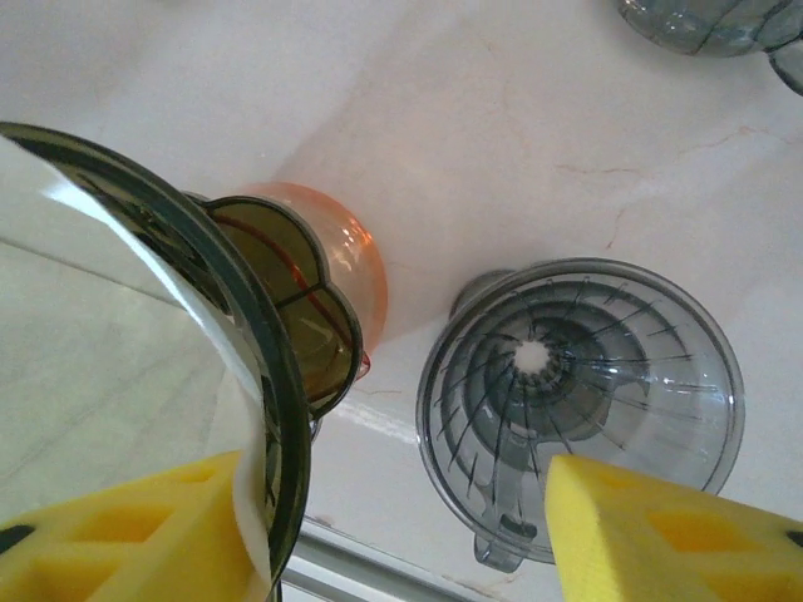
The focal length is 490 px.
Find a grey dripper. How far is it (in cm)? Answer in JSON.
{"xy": [577, 390], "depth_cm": 22.3}
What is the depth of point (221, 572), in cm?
7.4
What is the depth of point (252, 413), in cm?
8.5
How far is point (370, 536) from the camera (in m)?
0.265
